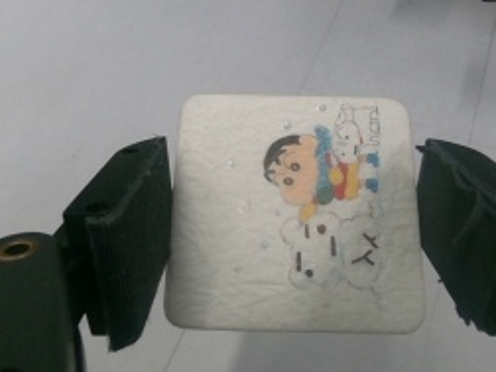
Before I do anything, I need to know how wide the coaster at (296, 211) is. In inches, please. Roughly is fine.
2
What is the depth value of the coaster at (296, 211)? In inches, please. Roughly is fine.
4
